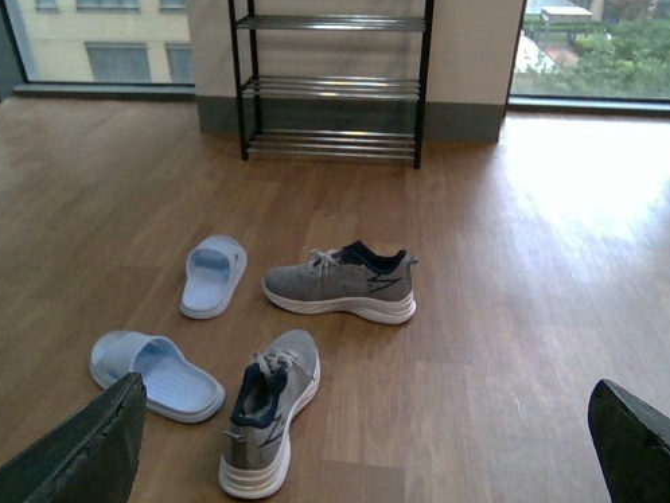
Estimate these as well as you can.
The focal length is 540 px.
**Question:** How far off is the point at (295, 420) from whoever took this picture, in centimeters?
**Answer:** 71.8 centimeters

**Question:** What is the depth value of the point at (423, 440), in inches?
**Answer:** 27.4 inches

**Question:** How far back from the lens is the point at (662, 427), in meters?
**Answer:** 0.083 meters

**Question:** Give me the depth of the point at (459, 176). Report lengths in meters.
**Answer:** 1.448 meters

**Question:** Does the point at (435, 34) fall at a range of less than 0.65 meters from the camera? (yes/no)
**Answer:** No

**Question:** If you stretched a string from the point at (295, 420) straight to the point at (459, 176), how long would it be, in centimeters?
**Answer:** 93.0 centimeters

